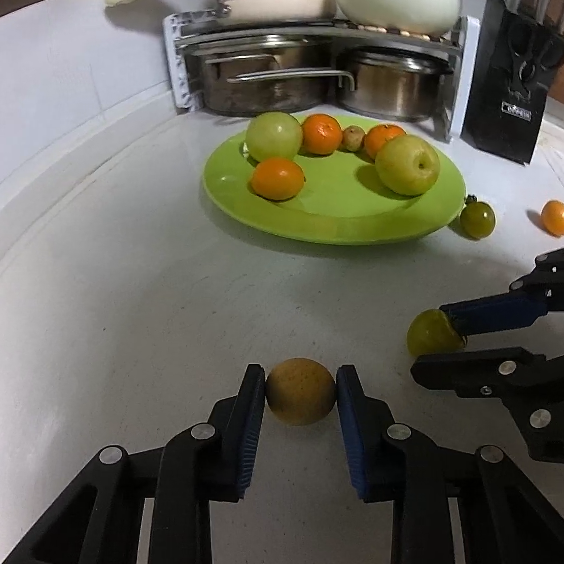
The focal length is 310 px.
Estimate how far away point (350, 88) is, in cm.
34.9
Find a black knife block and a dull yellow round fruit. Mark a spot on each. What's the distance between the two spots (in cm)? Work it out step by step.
Black knife block: at (502, 122), depth ≈ 28.5 cm
Dull yellow round fruit: at (302, 392), depth ≈ 11.0 cm
Offset across the image ≈ 35.3 cm
Depth offset = 28.5 - 11.0 = 17.5 cm
Straight-line distance = √(offset across the image² + depth offset²) = √(35.3² + 17.5²) = 39.4 cm
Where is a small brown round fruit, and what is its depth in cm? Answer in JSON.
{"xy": [353, 134], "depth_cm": 26.6}
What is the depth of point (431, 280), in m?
0.18
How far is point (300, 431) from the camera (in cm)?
13.0
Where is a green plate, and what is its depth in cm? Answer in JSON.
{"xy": [344, 205], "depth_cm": 22.5}
